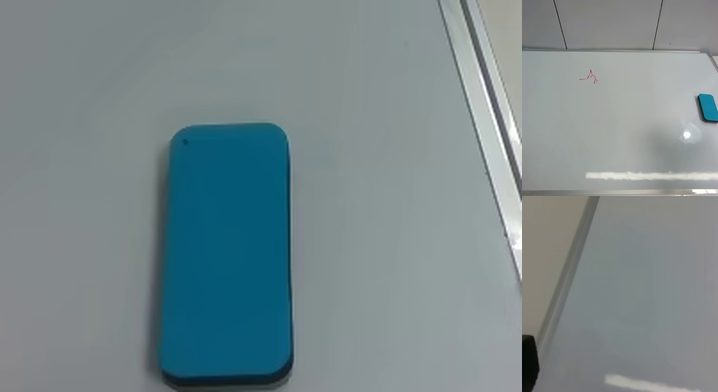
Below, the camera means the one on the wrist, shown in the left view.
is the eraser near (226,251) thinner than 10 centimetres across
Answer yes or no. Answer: Yes
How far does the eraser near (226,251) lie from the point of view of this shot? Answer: Looks like 0.439 metres.
